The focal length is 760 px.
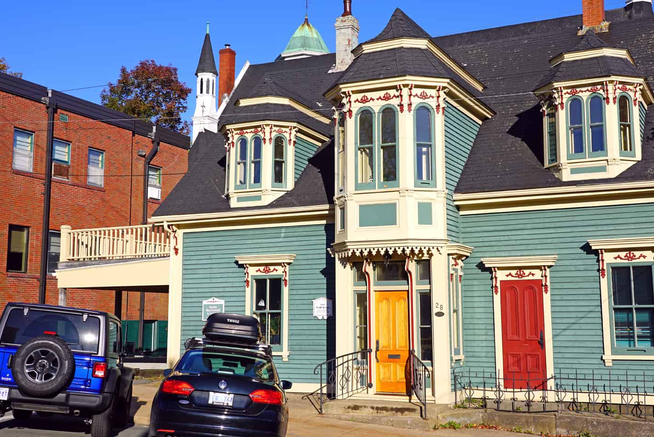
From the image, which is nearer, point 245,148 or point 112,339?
point 112,339

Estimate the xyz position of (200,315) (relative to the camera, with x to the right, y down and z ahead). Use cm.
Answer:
(-323, 249, 1979)

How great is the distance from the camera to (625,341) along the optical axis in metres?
15.5

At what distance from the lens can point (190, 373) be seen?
10.3 m

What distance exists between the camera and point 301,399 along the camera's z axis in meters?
17.4

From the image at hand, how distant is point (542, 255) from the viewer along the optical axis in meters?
16.4

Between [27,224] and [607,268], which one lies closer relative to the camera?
[607,268]

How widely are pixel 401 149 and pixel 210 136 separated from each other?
1023 cm

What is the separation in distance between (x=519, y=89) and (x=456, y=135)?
3.05 m

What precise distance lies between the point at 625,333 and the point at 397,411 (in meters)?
4.96

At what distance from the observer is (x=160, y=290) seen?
27069mm

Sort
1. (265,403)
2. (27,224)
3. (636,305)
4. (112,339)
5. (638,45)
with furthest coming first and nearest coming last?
(27,224) → (638,45) → (636,305) → (112,339) → (265,403)

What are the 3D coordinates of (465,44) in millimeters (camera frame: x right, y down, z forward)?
(5318, -6685, 29103)

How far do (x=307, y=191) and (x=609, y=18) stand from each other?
18827mm

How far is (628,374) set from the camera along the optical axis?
15242mm

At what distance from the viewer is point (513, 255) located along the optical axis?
1670 cm

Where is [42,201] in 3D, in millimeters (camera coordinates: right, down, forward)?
(-10251, -602, 27954)

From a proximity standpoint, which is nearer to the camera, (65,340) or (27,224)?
(65,340)

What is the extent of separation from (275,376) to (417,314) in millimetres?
5609

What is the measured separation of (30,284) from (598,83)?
20.3 meters

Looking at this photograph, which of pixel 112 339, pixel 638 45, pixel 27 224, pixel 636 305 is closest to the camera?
pixel 112 339

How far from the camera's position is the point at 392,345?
1646cm

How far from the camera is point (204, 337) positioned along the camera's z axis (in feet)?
51.1
